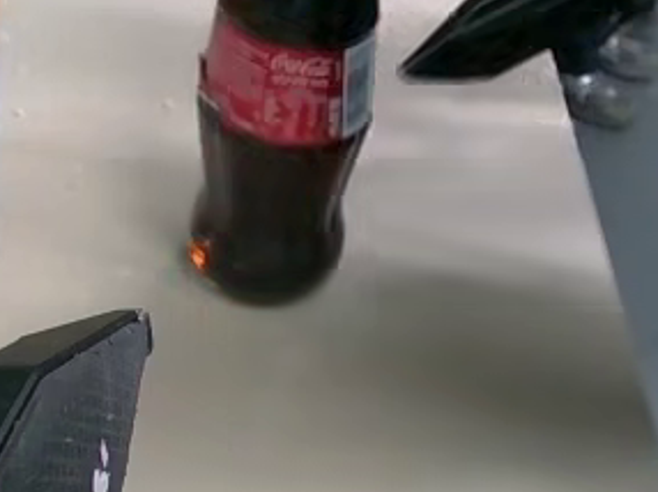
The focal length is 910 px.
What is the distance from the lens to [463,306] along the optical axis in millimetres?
338

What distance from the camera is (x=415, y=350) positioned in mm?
319

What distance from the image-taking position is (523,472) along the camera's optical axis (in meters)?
0.29

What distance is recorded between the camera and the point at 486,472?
0.937ft

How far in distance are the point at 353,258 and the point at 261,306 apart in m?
0.04

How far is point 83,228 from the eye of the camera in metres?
0.34

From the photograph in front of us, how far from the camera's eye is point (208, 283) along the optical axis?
0.33 meters

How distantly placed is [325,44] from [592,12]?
8.4 cm

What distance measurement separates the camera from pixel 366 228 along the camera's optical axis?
1.181 ft

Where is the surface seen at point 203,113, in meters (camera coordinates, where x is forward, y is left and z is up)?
(0.287, 0.039, 0.041)

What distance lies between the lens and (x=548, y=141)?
0.43 meters

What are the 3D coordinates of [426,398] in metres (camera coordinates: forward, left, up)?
(0.304, -0.033, -0.051)

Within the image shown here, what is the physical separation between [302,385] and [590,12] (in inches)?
5.85

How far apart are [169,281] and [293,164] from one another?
0.238 ft

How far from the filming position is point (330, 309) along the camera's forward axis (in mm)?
327

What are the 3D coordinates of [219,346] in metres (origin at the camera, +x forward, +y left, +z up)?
(0.308, 0.036, -0.034)
